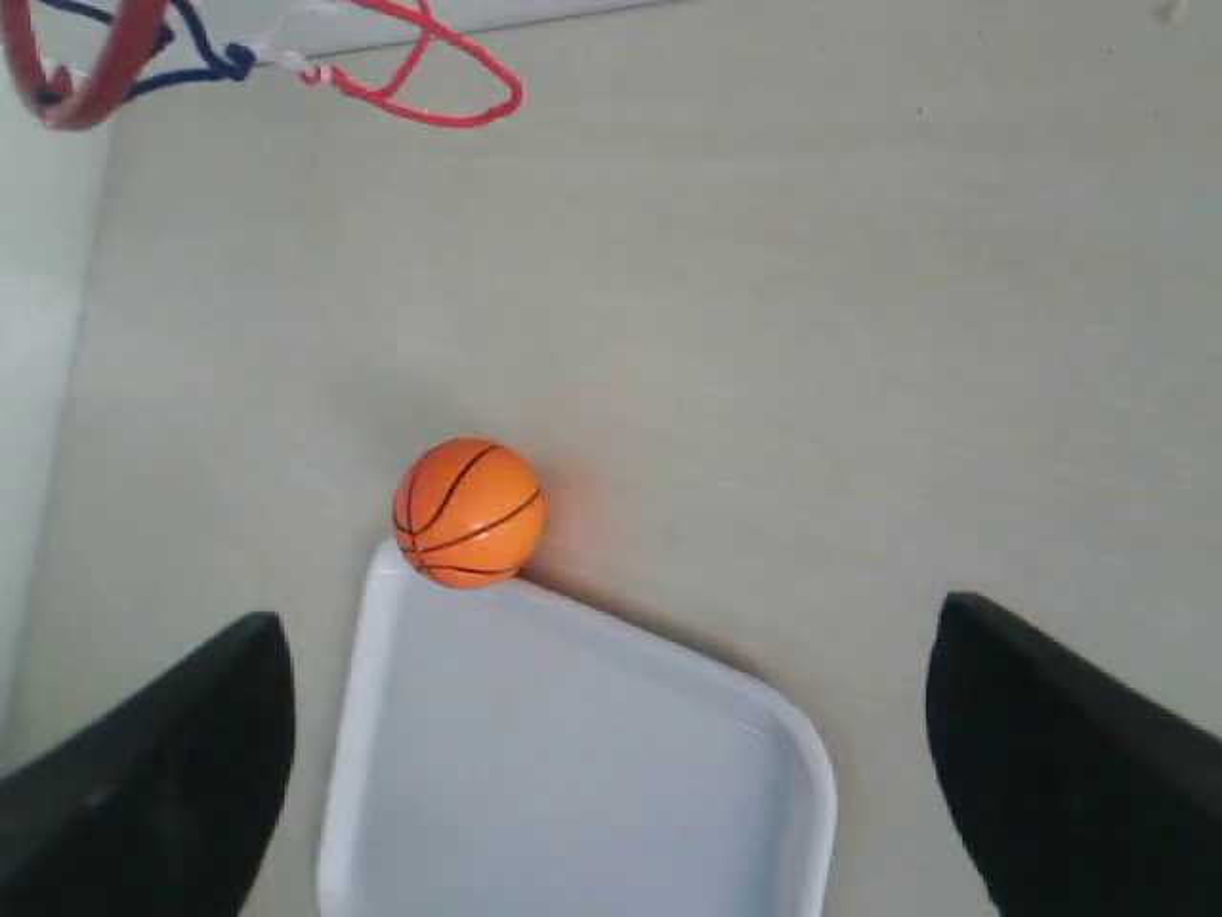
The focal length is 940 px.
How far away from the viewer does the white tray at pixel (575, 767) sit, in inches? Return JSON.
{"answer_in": 14}
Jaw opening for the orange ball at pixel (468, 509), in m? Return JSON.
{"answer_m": 0.05}
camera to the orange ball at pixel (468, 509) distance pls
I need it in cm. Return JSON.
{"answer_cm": 33}
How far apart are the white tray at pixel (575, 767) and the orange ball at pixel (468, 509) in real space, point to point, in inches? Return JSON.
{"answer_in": 4}
